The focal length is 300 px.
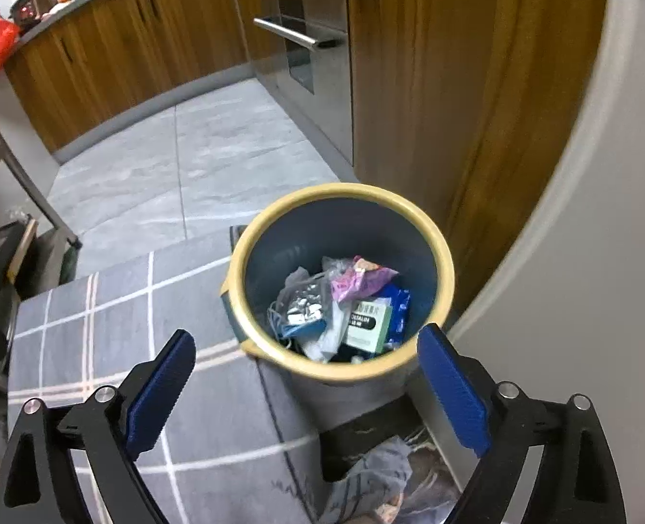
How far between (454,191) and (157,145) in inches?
45.43

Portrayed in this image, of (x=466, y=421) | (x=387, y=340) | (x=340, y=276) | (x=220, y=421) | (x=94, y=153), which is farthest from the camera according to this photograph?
(x=94, y=153)

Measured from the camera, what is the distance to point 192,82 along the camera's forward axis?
3.894 feet

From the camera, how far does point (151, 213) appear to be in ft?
2.583

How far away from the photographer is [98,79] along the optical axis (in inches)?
35.61

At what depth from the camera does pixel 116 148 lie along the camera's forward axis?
3.531 ft

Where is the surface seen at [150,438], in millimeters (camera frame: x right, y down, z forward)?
(-48, 51, 62)

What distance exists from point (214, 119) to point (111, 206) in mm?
560

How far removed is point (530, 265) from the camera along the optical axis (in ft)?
0.491

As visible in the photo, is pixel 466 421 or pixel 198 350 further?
pixel 198 350

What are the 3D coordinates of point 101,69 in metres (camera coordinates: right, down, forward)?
(-1.032, -0.901, 0.875)

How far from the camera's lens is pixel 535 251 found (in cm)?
14.2

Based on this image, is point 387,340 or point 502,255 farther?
point 387,340

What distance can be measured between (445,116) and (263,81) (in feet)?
3.778

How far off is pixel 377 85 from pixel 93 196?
1100 mm

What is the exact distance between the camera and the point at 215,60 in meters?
1.145

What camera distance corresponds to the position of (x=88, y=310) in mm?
350

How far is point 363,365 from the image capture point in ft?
0.872

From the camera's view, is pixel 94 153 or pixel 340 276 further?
pixel 94 153

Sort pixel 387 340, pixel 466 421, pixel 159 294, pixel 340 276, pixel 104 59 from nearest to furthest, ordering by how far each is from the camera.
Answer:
pixel 466 421 → pixel 159 294 → pixel 387 340 → pixel 340 276 → pixel 104 59

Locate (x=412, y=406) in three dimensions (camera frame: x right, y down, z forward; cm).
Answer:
(16.3, 25.7, 46.8)

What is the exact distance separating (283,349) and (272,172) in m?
0.669

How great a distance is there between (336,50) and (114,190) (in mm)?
923
